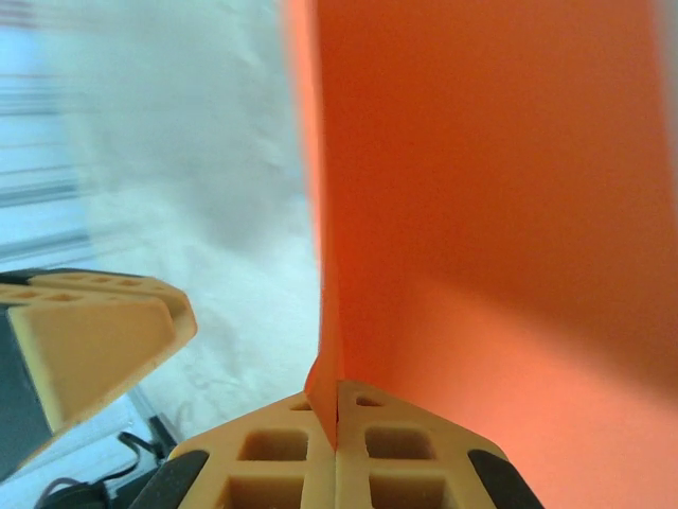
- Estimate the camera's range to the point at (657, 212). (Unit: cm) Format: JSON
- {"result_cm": 7.3}
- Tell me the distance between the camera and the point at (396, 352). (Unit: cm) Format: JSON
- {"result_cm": 13.3}
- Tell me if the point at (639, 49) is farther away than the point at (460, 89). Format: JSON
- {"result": false}
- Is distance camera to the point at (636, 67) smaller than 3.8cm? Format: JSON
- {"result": false}
